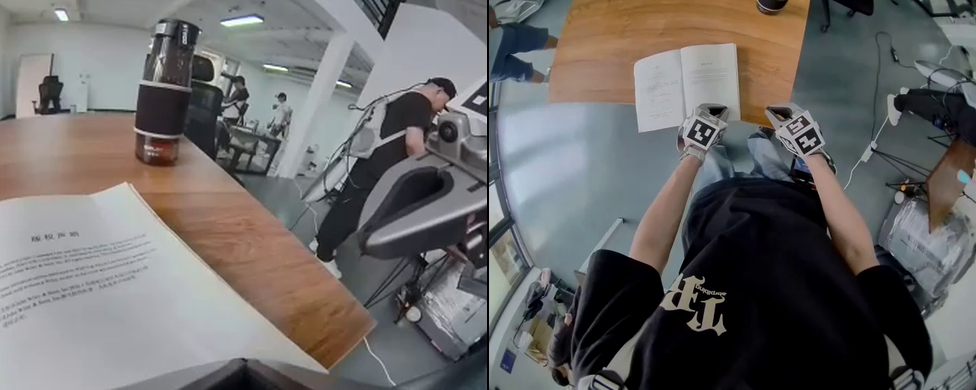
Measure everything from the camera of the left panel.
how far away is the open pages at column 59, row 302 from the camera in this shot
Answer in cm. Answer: Around 7.9 centimeters.
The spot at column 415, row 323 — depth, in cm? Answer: Around 127.1 centimeters.
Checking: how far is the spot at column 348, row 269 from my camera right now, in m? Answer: Around 1.724 meters.
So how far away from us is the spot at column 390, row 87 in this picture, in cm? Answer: Around 289.9 centimeters.
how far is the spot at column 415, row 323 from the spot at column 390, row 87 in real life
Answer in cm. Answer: Around 331.9 centimeters.
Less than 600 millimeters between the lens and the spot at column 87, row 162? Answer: Yes.
